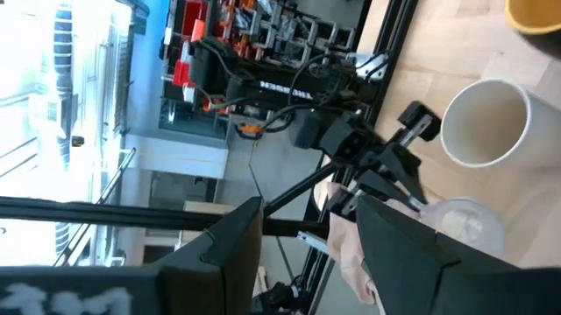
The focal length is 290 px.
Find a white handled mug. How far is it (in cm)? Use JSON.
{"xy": [501, 123], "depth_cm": 29.3}
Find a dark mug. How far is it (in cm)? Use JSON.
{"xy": [532, 14], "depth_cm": 23.6}
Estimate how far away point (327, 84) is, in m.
0.556
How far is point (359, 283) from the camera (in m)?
0.591
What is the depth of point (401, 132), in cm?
34.7
